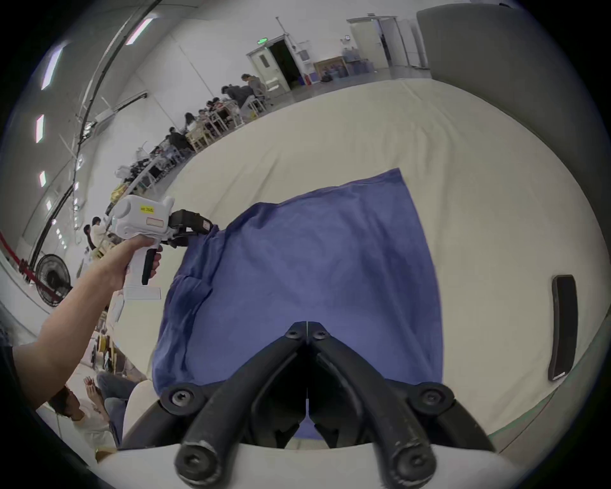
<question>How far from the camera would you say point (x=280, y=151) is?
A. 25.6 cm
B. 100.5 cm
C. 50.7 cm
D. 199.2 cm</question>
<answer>C.</answer>
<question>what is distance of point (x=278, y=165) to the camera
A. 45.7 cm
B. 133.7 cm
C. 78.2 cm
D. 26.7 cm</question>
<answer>A.</answer>
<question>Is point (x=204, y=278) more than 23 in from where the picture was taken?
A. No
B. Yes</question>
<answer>A.</answer>
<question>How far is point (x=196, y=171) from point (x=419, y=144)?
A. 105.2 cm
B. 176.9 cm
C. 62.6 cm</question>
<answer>A.</answer>
